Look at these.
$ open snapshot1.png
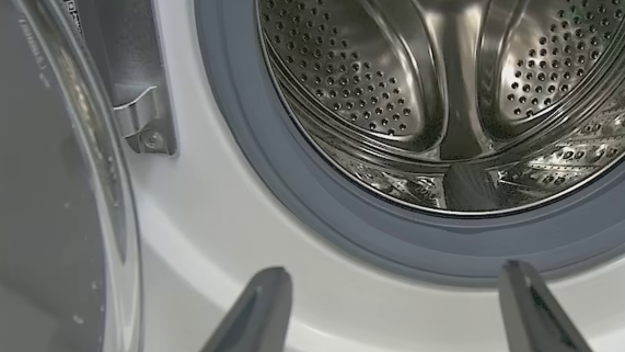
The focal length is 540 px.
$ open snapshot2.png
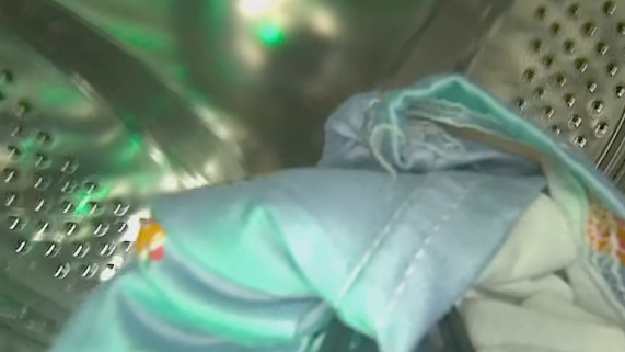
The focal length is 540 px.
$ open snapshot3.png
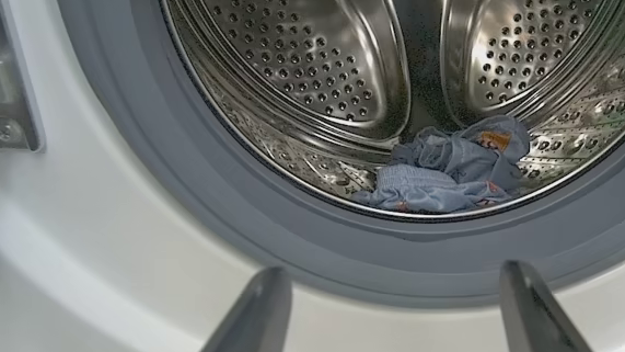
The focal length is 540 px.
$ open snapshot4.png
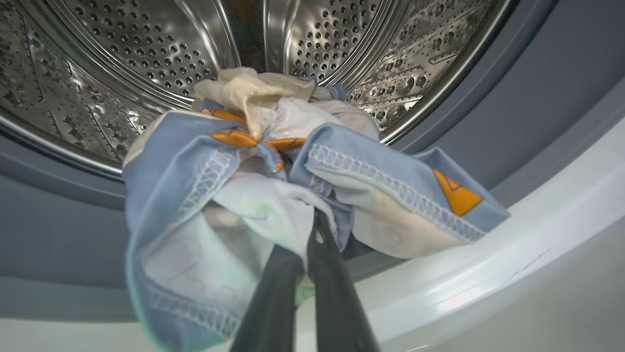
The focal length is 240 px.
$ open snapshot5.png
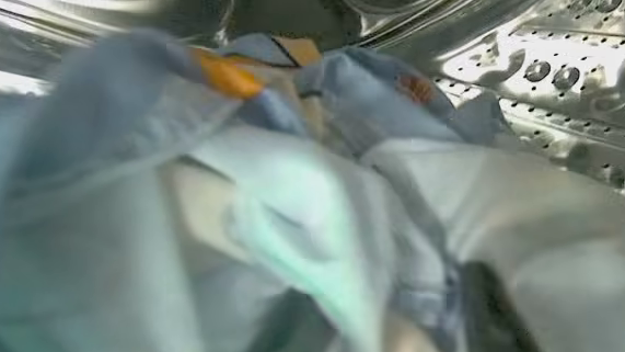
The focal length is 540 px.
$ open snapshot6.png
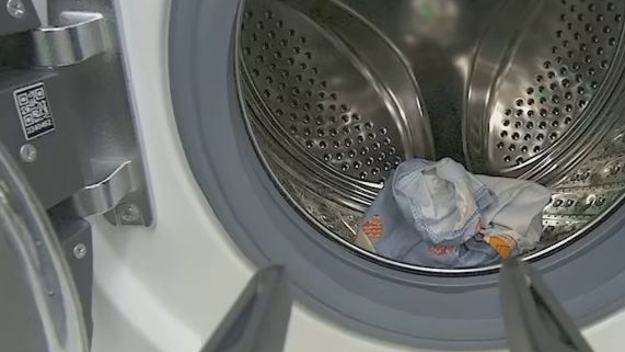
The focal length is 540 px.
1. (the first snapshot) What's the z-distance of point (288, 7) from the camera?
I'd say 0.626 m.
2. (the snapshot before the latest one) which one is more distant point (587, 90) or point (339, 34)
Point (339, 34), it's more distant.
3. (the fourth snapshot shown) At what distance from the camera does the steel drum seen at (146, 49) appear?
It's about 0.338 m away.
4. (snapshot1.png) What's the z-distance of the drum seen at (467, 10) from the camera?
Its depth is about 0.604 m.
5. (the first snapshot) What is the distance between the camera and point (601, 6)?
0.585 m.
